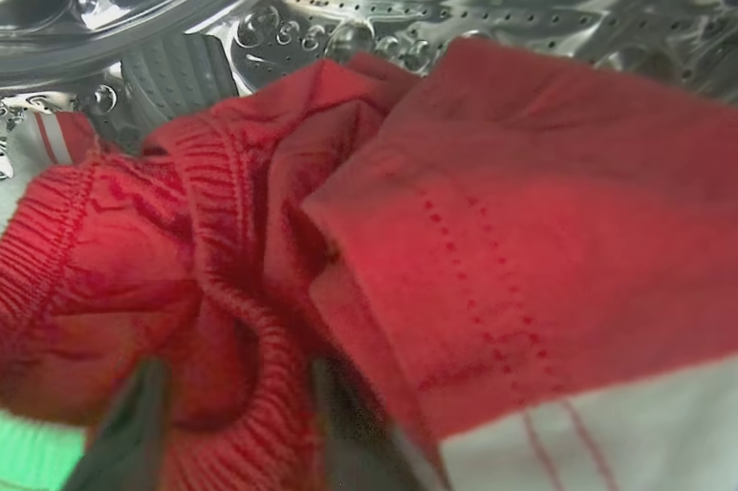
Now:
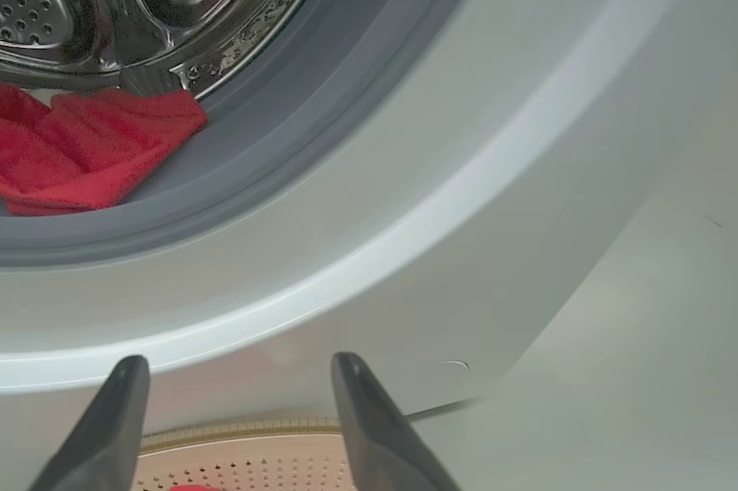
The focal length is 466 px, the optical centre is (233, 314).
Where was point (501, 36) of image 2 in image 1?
out of view
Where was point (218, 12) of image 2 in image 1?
out of view
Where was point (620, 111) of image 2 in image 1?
out of view
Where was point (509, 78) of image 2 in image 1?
out of view
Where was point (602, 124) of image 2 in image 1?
out of view
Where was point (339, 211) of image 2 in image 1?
out of view
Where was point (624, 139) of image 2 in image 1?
out of view
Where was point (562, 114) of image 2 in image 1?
out of view
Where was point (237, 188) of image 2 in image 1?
out of view
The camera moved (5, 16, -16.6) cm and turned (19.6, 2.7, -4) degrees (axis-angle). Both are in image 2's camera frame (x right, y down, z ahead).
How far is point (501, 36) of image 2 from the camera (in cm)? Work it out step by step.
Match in image 1: out of view, so can't triangulate
Depth ≈ 17.0 cm
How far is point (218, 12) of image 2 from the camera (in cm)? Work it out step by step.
Match in image 1: out of view, so can't triangulate
Depth ≈ 45.6 cm
